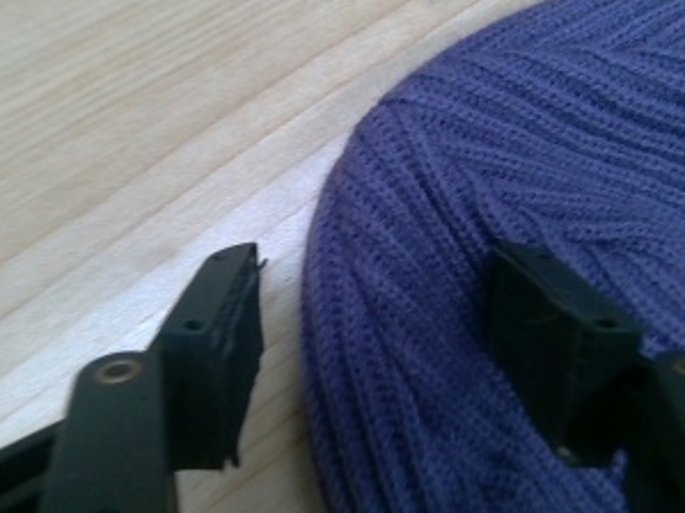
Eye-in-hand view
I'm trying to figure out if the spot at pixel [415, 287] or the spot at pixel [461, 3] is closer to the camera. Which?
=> the spot at pixel [415, 287]
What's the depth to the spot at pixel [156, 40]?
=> approx. 128 millimeters
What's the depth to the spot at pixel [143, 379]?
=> approx. 63 millimeters
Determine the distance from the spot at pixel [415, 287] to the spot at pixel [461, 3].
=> approx. 88 millimeters
